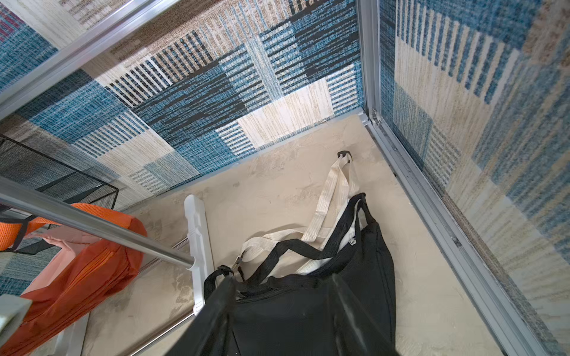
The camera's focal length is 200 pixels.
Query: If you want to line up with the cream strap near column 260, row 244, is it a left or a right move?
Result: Left
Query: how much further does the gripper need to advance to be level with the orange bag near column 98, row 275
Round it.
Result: 15 cm
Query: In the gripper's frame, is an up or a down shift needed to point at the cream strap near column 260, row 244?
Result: Down
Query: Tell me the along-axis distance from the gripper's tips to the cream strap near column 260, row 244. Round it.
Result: 26 cm
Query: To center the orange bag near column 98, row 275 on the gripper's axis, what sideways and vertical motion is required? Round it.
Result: Left 29 cm, down 18 cm
